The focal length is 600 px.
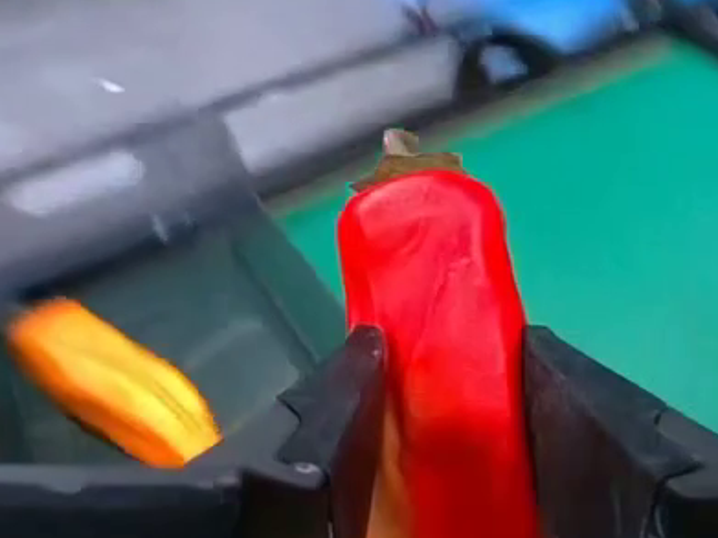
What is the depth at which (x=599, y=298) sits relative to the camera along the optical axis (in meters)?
0.324

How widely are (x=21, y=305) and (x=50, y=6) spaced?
88.68 inches

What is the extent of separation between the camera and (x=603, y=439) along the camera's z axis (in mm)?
71

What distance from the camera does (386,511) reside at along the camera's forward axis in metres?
0.100

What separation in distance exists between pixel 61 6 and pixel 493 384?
8.115 ft

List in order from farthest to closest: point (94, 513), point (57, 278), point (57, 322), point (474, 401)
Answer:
point (57, 278) → point (57, 322) → point (474, 401) → point (94, 513)

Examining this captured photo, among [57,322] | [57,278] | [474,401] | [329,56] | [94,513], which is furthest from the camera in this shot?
[329,56]

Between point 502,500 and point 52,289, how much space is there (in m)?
0.268

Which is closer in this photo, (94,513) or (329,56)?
(94,513)

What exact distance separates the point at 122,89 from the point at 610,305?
70.75 inches

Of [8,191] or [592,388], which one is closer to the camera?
[592,388]

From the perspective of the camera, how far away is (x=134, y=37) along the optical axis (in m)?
1.999

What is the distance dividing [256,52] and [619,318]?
6.174 ft

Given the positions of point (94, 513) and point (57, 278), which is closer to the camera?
point (94, 513)

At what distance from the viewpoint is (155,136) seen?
28.0cm

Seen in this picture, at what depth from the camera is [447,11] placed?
2.237 meters

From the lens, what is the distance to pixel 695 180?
394 millimetres

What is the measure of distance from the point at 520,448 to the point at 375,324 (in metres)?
0.031

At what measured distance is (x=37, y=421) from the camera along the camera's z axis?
266 millimetres

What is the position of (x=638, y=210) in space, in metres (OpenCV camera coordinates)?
(0.179, -0.038, 0.372)

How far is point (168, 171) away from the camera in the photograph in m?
0.290

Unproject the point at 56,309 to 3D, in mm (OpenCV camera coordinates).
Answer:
(-128, 17, 256)

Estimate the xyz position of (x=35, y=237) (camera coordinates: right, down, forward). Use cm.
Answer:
(-14.8, -1.4, 27.7)
